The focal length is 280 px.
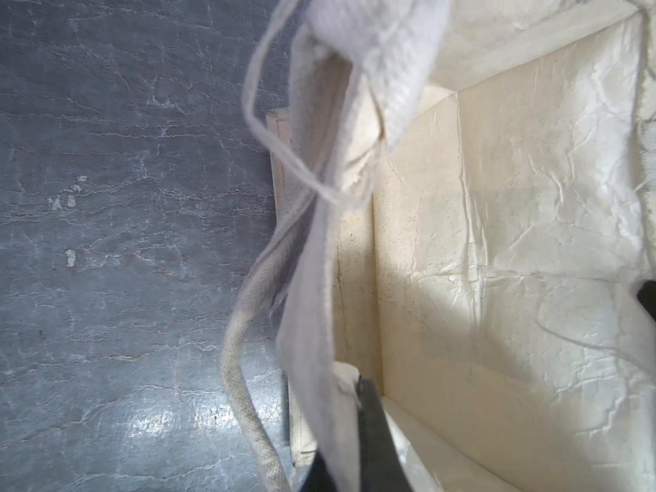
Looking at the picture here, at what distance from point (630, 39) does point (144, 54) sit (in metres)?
0.389

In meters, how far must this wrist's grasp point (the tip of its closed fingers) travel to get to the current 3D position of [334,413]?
0.023

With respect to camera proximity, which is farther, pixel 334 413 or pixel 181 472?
pixel 181 472

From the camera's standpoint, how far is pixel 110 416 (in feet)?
0.873

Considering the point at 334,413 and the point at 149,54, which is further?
the point at 149,54

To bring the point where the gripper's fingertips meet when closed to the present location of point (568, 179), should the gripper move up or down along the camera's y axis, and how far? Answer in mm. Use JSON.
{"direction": "up", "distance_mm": 93}

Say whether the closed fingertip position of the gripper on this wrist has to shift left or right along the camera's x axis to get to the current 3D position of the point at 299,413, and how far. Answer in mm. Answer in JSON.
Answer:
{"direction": "left", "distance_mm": 37}

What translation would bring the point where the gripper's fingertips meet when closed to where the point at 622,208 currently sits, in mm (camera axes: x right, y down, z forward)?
(178, -71, 64)

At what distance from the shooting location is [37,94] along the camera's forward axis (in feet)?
0.868

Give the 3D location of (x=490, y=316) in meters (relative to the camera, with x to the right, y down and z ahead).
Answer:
(0.153, 0.062, 0.249)

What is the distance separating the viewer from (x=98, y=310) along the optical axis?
26.8cm

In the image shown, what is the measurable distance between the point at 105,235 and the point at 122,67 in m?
0.157

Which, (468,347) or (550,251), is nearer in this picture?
(550,251)

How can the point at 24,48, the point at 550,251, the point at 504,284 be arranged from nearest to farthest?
the point at 550,251 → the point at 504,284 → the point at 24,48

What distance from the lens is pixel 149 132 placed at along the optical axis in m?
0.292

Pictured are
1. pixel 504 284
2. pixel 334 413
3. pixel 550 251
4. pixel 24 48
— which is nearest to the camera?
pixel 334 413

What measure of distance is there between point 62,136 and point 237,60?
18.4 cm

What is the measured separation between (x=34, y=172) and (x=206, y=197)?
13.5cm

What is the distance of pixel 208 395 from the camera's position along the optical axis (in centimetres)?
29.3

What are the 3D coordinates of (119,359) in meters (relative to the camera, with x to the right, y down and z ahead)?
(-0.192, 0.098, 0.271)

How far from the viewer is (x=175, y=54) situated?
305 millimetres

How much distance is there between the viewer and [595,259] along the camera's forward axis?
0.595ft

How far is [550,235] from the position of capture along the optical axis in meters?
0.199

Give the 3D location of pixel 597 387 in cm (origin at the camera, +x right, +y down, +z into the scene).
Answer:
(19.9, 9.7, 18.9)

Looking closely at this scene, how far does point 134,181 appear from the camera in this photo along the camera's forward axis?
0.933ft

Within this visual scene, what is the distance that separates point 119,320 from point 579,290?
394 mm

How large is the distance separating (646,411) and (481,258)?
0.457ft
